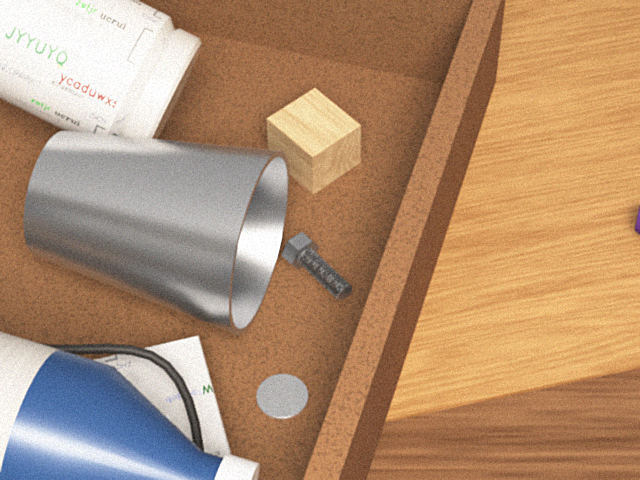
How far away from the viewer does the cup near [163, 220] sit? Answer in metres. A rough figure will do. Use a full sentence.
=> In this image, the depth of the cup near [163, 220] is roughly 0.67 m.
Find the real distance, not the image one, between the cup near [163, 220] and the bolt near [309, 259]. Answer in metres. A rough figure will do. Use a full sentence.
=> A string stretched from the cup near [163, 220] to the bolt near [309, 259] would measure 0.10 m.
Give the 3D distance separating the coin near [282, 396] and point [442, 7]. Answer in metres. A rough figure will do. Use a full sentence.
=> The straight-line distance between the coin near [282, 396] and point [442, 7] is 0.23 m.
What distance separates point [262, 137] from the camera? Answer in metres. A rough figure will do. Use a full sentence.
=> Seen from the camera, point [262, 137] lies at a depth of 0.80 m.
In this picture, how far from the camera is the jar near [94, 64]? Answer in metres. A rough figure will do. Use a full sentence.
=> The camera is separated from the jar near [94, 64] by 0.71 m.
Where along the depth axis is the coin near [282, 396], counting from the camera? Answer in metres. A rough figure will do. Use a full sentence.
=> The distance between the camera and the coin near [282, 396] comes out to 0.70 m.
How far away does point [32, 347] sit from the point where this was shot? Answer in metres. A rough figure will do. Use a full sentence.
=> From the look of it, point [32, 347] is 0.58 m from the camera.
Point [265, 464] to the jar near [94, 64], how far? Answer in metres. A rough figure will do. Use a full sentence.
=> The direct distance between point [265, 464] and the jar near [94, 64] works out to 0.21 m.
